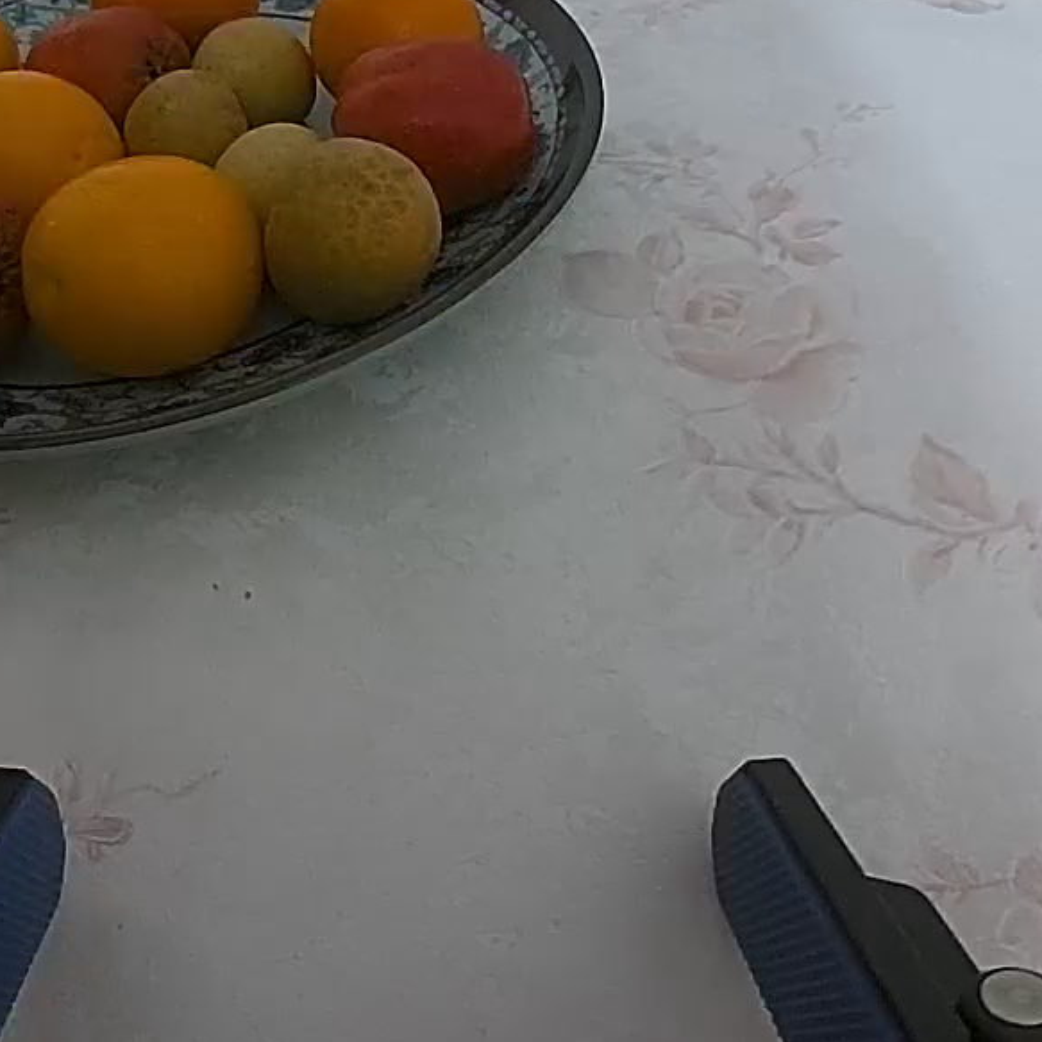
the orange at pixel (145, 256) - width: 35 millimeters.
